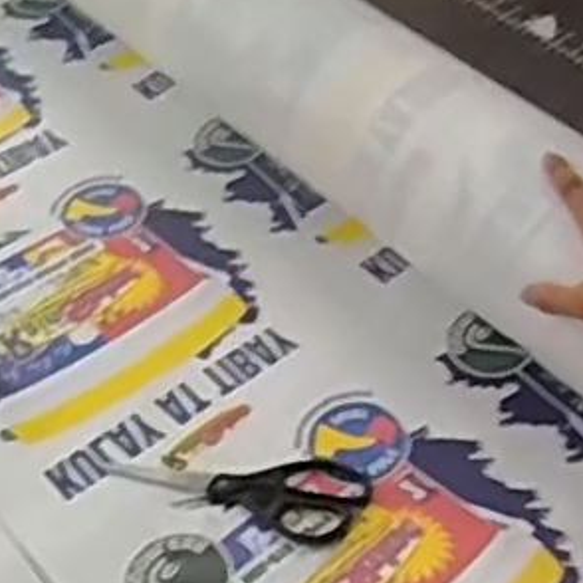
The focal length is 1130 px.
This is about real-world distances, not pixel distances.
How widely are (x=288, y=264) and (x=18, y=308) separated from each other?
0.23 m

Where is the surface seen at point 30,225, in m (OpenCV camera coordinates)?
(-0.239, -0.062, 1.069)

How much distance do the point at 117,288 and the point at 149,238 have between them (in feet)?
0.21

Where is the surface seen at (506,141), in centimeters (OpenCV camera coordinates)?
(16.4, -11.4, 84.4)

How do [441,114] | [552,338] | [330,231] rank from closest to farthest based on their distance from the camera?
[552,338] → [441,114] → [330,231]

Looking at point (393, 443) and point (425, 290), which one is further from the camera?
point (425, 290)

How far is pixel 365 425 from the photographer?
882mm

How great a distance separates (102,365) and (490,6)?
65.6 centimetres

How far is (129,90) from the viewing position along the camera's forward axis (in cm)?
119.8

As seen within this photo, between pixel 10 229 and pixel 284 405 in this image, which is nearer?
pixel 284 405

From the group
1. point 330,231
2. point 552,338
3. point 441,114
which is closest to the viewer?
point 552,338

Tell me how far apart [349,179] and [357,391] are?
0.17 meters

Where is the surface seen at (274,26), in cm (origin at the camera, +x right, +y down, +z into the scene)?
(-1.4, -22.9, 97.1)

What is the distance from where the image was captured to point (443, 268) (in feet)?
2.86

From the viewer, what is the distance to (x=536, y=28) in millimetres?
1263

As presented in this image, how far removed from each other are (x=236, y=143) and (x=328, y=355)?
0.899 ft

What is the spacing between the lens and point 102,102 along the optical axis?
1.19m

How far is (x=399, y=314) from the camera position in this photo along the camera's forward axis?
37.67 inches

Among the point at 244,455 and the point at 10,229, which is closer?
the point at 244,455

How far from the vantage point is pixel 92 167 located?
3.672 feet

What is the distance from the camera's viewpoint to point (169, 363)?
940 mm

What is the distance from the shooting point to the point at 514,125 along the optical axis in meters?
0.86

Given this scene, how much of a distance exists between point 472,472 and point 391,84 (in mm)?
320
